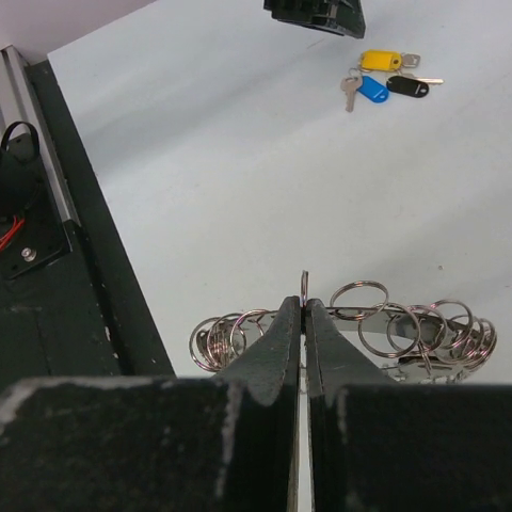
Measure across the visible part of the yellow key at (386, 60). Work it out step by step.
Real size ~ 4.7 cm
Opposite edges: (361, 60), (401, 60)
Apparent size = 401 - 361 = 40 px
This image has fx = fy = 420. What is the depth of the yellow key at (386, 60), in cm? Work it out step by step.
Distance = focal length * real size / apparent size = 420 * 4.7 / 40 = 49.4 cm
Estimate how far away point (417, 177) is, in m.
0.418
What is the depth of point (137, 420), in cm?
3.3
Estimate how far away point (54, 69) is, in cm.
58.8
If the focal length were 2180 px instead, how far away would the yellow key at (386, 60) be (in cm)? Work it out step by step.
Distance = focal length * real size / apparent size = 2180 * 4.7 / 40 = 256.1 cm
